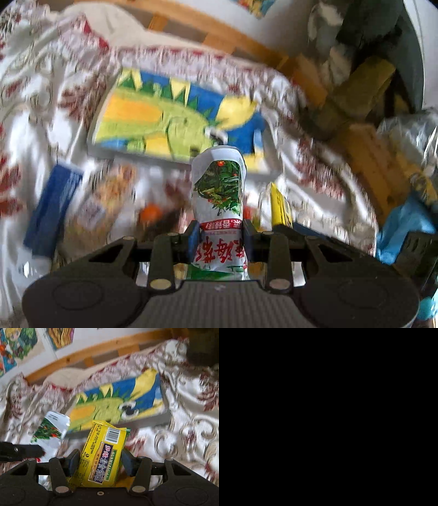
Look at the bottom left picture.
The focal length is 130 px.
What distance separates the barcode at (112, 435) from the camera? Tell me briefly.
The depth is 15.0 cm.
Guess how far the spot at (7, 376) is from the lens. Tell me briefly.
Its depth is about 74.3 cm.
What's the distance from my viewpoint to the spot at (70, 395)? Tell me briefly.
Around 63.9 cm.
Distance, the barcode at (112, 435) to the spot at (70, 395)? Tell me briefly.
54.5 cm
